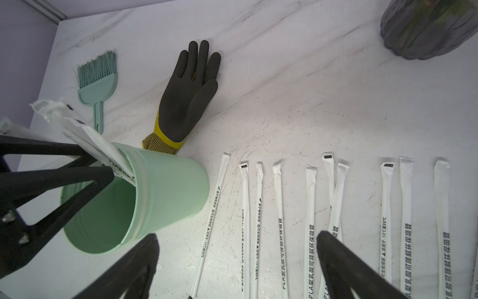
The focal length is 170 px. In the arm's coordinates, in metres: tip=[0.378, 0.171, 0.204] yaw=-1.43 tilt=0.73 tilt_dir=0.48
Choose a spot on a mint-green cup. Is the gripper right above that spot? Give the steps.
Mint-green cup: at (168, 191)
Where the gripper would land: (269, 205)
Gap right in the image ~ -0.105 m
Gap up in the image ~ 0.023 m
Image right, in the arm's axes = (cos(yaw), sin(yaw)) = (cos(-1.43), sin(-1.43)) = (0.140, -0.990)
Image up, in the arm's axes = (-sin(yaw), cos(yaw)) = (0.990, 0.140)
Move = gap right * image right + gap up * image up = -0.105 * (0.140, -0.990) + 0.023 * (0.990, 0.140) = (0.008, 0.107) m
Goal = tip + move = (0.378, 0.171) + (0.008, 0.107) = (0.386, 0.278) m
Length of the move = sqrt(0.008**2 + 0.107**2) = 0.107 m
Lined up (within 0.02 m)? 0.107 >= 0.02, so no
